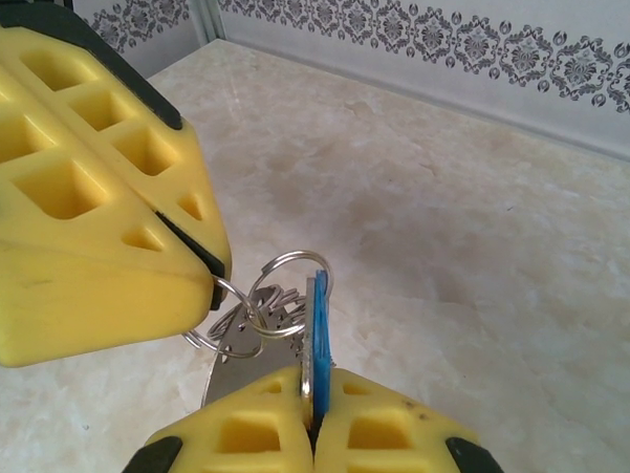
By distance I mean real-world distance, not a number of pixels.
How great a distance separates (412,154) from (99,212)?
0.46m

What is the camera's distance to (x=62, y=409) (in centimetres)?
33.7

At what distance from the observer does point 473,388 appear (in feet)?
1.03

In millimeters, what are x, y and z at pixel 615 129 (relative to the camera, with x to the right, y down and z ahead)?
(341, -121, 464)

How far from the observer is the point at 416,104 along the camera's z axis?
0.56m

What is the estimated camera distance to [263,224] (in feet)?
1.47

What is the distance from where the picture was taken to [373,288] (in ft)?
1.25

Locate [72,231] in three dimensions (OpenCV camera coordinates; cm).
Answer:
(-3.8, -0.1, 6.3)

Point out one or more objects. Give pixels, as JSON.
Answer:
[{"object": "key", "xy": [318, 316]}, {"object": "keyring", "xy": [290, 256]}]

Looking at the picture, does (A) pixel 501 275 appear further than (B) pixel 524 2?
No

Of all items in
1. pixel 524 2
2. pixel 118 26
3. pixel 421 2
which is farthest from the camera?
pixel 118 26

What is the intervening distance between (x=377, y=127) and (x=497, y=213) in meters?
0.20

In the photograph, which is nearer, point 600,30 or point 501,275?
point 501,275

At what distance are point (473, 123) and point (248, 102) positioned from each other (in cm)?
31.6

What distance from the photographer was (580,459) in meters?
0.28

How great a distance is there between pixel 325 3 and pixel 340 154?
0.870 feet

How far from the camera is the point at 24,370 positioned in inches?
14.31

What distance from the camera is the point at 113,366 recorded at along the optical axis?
0.36m
